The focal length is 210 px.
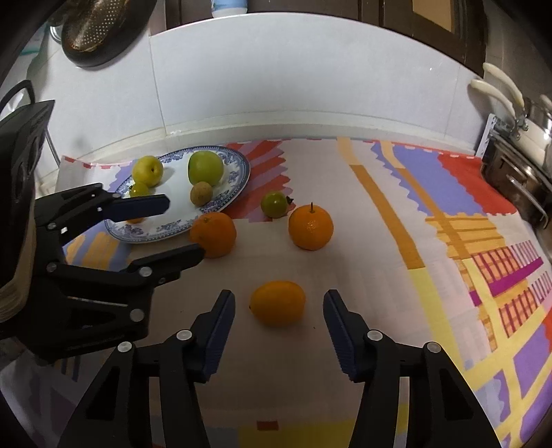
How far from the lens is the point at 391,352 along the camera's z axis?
0.061 meters

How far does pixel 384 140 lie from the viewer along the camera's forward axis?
334 mm

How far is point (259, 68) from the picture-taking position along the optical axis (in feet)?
0.825

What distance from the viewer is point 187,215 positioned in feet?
0.698

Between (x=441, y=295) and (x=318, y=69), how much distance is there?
0.348 metres

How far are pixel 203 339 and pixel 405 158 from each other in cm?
40.2

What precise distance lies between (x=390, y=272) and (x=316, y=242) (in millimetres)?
73

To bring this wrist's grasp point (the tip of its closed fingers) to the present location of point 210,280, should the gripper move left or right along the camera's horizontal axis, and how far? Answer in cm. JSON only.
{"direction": "left", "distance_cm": 5.8}

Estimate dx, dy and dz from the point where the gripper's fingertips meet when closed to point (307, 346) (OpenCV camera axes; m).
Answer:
(0.018, 0.039, 0.002)

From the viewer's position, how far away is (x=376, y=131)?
0.323m

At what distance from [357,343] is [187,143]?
376 millimetres

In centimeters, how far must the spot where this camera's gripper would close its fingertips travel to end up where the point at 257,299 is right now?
1.6

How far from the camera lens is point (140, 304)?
0.282ft

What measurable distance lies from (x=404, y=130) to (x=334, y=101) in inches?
6.08

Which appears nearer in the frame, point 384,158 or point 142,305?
point 142,305

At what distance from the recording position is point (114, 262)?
7.00 inches

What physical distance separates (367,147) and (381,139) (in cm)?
4.1

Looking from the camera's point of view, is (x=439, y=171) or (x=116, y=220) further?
(x=439, y=171)

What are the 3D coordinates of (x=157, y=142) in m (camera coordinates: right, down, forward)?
(-0.219, -0.171, 0.310)

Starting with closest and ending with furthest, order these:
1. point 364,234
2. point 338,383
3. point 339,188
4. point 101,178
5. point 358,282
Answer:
point 338,383
point 358,282
point 364,234
point 339,188
point 101,178

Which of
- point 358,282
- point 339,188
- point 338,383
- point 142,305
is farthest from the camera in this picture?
point 339,188

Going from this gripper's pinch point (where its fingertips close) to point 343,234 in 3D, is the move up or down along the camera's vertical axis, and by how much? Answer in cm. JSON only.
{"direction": "up", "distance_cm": 3.9}

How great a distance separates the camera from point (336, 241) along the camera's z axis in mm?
195

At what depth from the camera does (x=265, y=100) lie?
0.967ft

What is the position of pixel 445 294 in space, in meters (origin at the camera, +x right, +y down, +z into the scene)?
(0.156, 0.054, 0.149)

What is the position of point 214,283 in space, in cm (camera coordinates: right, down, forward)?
(-5.3, 3.8, 16.6)

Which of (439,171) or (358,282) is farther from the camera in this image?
(439,171)
